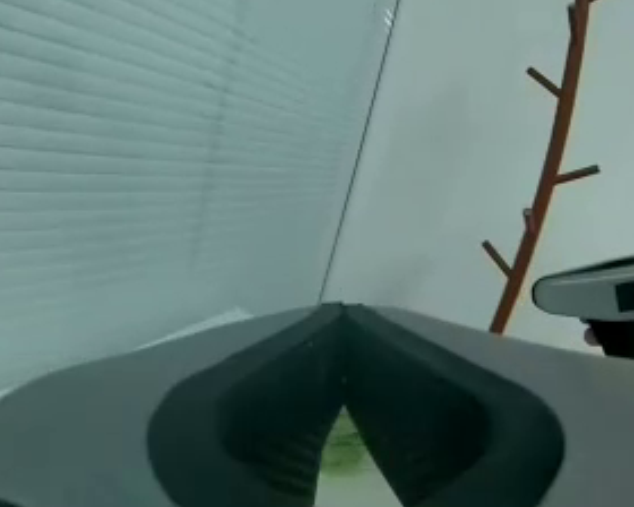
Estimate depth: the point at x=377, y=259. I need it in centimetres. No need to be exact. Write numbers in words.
Ninety-nine centimetres.
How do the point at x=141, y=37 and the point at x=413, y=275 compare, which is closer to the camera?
The point at x=141, y=37.
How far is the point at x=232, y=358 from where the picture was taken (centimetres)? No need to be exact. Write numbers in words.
Eight centimetres.
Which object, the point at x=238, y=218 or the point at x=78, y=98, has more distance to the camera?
The point at x=238, y=218.
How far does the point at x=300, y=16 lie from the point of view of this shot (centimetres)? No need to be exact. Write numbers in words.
Fifty-one centimetres.
